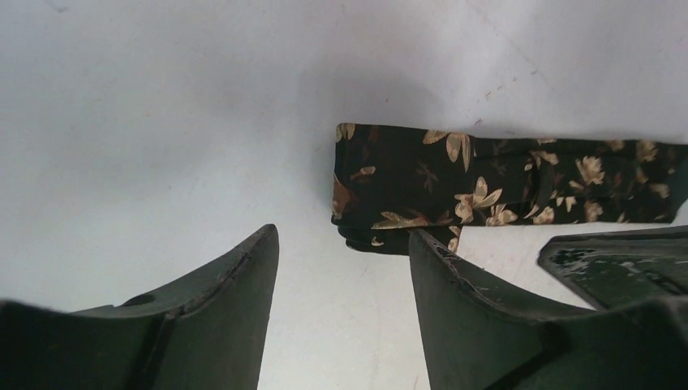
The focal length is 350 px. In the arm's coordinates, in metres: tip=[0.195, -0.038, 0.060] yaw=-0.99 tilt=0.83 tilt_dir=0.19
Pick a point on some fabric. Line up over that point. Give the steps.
Fabric: pixel (433, 180)
Where the gripper would land: (304, 214)
Offset right in the picture ~ 0.053 m
Offset up in the picture ~ 0.022 m
Picture right, in the arm's axes = (cos(yaw), sin(yaw)) = (cos(-0.99), sin(-0.99)) = (0.549, -0.836)
Picture up, in the arm's axes = (-sin(yaw), cos(yaw)) = (0.836, 0.549)
Move = offset right * picture right + offset up * picture up = 0.053 * (0.549, -0.836) + 0.022 * (0.836, 0.549) = (0.047, -0.032) m
New position = tip + move = (0.195, -0.038) + (0.047, -0.032) = (0.242, -0.070) m
Length of the move = sqrt(0.047**2 + (-0.032)**2) = 0.057 m
Lined up already (within 0.02 m)? 0.057 >= 0.02, so no
